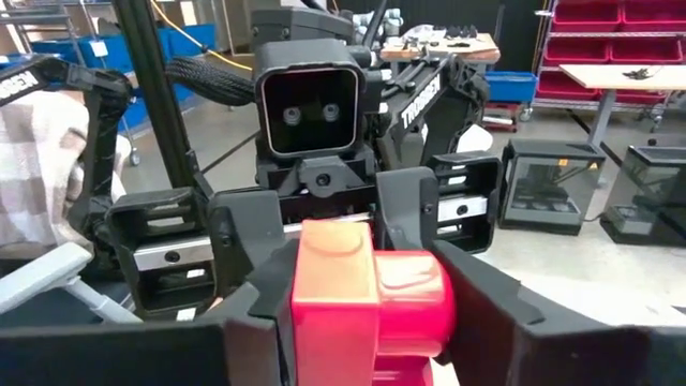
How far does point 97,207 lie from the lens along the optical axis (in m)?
0.66

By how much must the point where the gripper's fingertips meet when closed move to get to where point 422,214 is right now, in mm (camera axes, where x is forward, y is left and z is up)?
(39, -22, 10)

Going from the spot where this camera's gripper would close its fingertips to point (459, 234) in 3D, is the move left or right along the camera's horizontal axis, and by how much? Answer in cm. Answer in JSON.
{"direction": "right", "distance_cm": 5.2}

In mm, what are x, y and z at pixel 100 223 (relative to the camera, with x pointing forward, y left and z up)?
(659, 474, -57)

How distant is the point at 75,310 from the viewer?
923 mm

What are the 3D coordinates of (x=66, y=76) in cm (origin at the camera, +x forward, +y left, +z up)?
(57.0, 46.7, 19.6)

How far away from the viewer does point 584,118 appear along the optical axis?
139.10 inches

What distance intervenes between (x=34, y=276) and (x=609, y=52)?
448.5 centimetres

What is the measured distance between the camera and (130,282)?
0.15 m

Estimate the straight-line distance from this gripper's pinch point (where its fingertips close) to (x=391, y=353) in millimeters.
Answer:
34

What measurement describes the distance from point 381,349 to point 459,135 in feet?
1.40

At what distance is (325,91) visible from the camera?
0.519ft

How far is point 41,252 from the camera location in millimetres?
1005

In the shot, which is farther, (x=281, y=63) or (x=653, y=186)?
(x=653, y=186)

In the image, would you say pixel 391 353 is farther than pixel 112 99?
No

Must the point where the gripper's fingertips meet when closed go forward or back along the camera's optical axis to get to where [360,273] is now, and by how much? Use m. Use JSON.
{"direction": "back", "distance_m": 0.031}

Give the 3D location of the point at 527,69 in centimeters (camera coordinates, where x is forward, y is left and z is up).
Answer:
(378.9, -201.3, 138.4)

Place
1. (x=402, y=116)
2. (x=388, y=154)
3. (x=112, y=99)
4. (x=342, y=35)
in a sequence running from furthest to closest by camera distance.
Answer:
(x=112, y=99) → (x=402, y=116) → (x=388, y=154) → (x=342, y=35)

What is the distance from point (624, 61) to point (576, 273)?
2.84 meters

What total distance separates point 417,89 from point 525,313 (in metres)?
0.33

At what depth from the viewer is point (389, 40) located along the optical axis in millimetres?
2480

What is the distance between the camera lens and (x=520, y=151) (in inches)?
77.60

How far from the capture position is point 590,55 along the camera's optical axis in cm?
347.6

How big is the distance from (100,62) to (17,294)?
2.99m

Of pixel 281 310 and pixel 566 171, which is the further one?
pixel 566 171

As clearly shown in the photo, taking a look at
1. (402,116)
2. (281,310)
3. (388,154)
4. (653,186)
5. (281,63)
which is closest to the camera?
(281,310)

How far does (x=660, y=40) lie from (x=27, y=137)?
15.392ft
